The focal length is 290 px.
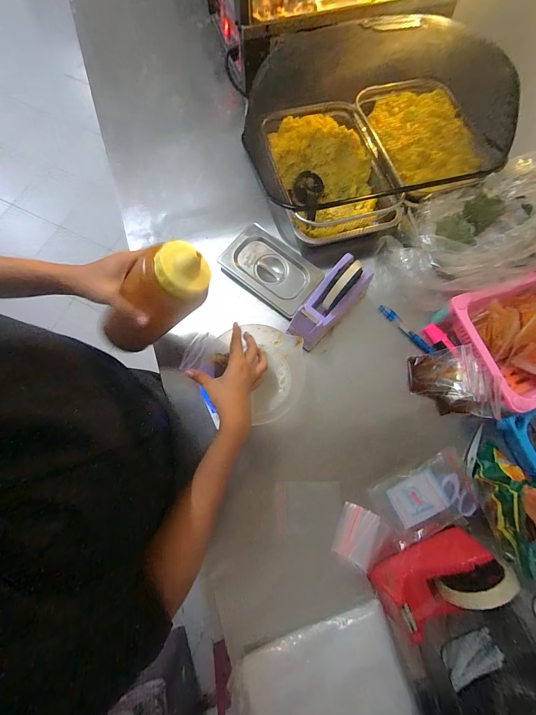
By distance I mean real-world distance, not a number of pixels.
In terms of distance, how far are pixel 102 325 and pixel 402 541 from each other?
0.546 meters

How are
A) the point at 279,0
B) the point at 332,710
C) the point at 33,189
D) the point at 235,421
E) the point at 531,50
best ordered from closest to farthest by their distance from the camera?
the point at 235,421
the point at 332,710
the point at 279,0
the point at 531,50
the point at 33,189

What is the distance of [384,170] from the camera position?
0.539 m

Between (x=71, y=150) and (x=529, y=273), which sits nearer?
(x=529, y=273)

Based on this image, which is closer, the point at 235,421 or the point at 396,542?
the point at 235,421

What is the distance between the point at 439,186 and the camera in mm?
495

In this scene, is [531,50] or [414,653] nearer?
[414,653]

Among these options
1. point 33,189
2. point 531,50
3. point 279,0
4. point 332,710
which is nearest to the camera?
point 332,710

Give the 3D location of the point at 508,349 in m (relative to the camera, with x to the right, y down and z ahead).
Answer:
(0.390, -0.012, 0.464)

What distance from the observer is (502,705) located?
15.63 inches

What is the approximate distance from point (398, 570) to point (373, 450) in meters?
0.163

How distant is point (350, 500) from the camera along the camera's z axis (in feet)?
1.454

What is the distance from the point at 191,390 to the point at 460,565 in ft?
1.506

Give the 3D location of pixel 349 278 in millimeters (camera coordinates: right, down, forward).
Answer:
(121, -118, 425)

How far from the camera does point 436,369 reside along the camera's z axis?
1.532 feet

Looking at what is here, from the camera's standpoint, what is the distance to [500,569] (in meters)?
0.366

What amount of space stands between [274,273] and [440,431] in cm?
38.9

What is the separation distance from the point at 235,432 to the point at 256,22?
71.2 centimetres

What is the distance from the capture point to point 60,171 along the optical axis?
5.813ft

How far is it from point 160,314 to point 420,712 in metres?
0.657

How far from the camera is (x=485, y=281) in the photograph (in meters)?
0.456

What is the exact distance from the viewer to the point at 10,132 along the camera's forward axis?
1.809 meters

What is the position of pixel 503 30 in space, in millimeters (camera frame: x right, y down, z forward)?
(514, -714, 623)
